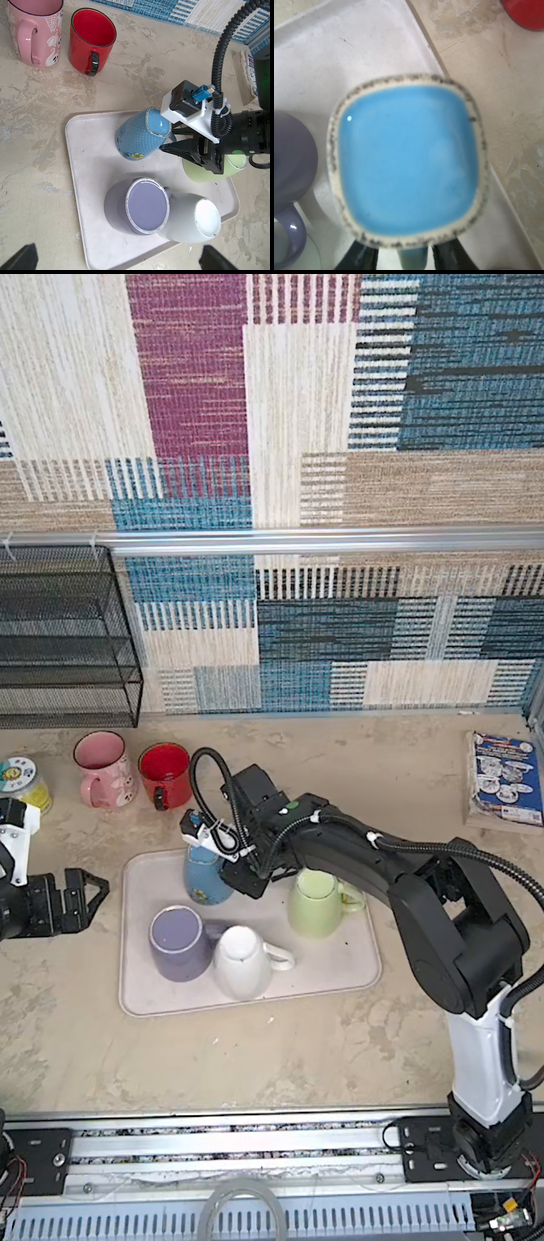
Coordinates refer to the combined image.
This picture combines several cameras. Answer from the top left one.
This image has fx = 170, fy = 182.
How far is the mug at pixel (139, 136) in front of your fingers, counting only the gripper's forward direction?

0.204 metres forward.

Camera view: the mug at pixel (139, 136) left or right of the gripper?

Right!

